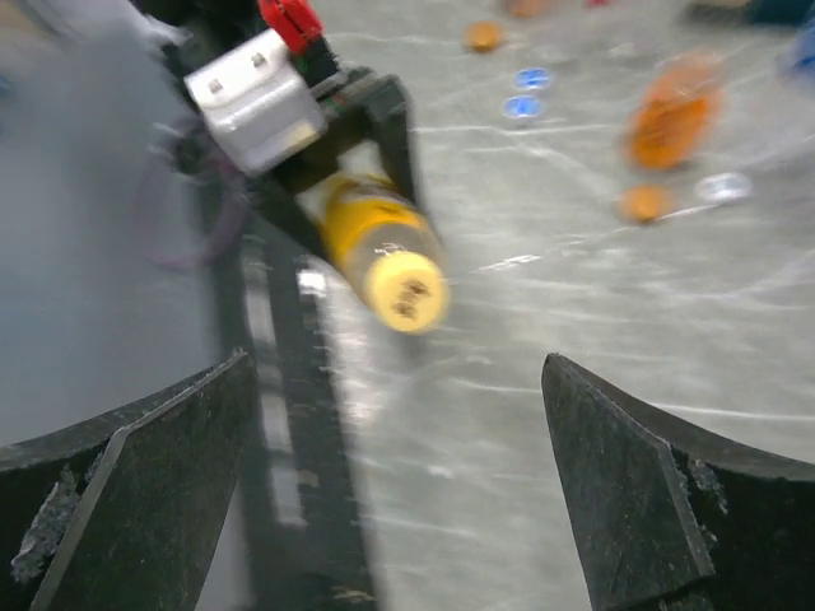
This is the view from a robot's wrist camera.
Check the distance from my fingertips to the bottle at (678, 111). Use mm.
407 millimeters
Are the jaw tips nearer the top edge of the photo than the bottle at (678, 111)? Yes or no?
no
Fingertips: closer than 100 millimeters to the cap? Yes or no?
yes
